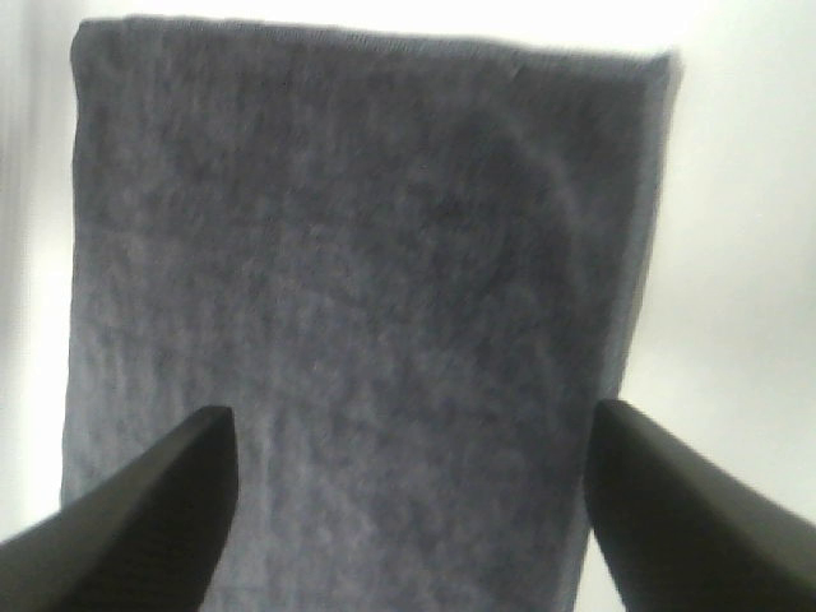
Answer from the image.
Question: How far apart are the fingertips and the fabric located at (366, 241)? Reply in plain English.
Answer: Measured from the fingertips, the fabric located at (366, 241) is 0.146 meters away.

